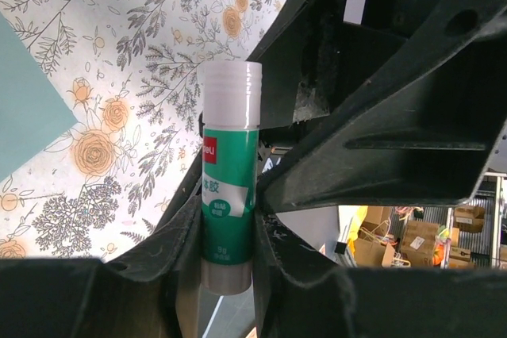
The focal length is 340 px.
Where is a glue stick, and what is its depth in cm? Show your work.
Position in the image: (231, 114)
Endpoints: (229, 294), (232, 61)
Size in the image = √((232 − 229)² + (294 − 61)²) = 233 px
Real size ≈ 8.1 cm
Depth = focal length × real size ÷ size in the image = 340 × 8.1 ÷ 233 = 11.8 cm
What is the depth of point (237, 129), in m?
0.111
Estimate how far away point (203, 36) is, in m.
0.409
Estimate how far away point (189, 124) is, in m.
0.400
